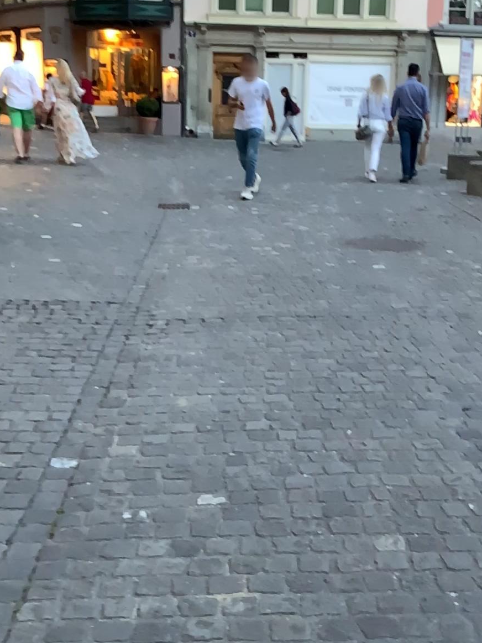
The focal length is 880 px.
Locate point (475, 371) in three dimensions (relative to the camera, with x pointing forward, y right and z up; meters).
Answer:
(4.11, 1.10, -0.23)

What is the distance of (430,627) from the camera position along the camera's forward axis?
84.8 inches

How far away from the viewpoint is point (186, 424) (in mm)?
3466

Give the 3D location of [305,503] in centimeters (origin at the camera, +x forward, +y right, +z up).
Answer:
(281, 21, -57)

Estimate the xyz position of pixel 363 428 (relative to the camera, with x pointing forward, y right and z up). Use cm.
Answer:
(341, 47, -41)

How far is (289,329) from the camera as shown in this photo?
475 cm

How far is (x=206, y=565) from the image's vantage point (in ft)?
8.06

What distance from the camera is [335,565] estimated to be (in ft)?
7.99

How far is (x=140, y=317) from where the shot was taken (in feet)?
16.3

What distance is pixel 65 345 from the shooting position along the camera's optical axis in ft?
14.5

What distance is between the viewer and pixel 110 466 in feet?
10.2

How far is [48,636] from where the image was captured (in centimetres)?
216
